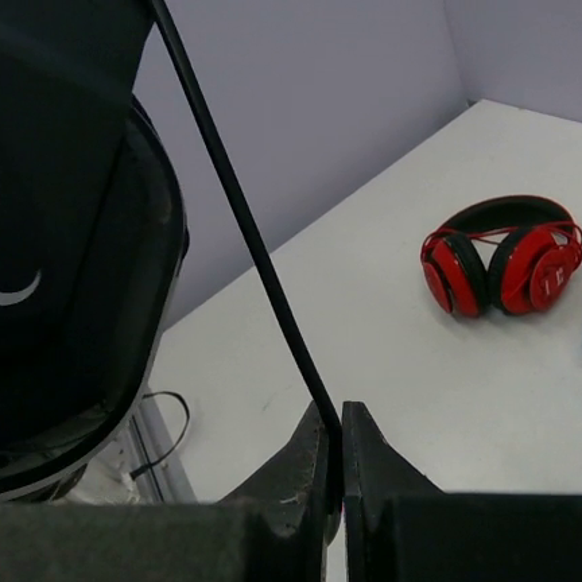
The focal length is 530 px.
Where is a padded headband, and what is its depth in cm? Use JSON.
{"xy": [513, 209], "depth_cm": 63.4}
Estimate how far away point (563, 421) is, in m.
0.465
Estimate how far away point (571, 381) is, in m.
0.486
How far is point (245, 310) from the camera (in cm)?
75.1
